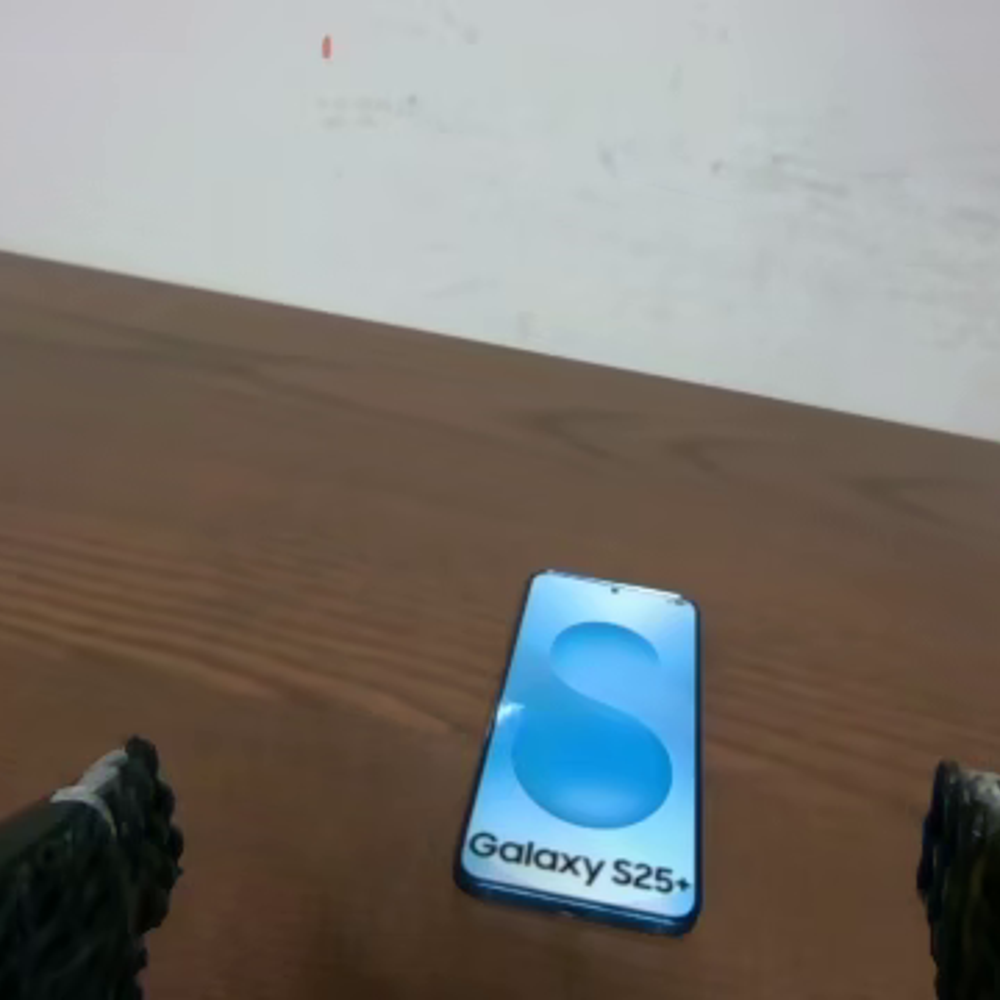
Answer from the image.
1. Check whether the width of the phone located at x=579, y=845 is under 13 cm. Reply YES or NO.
YES
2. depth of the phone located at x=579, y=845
27.8 cm
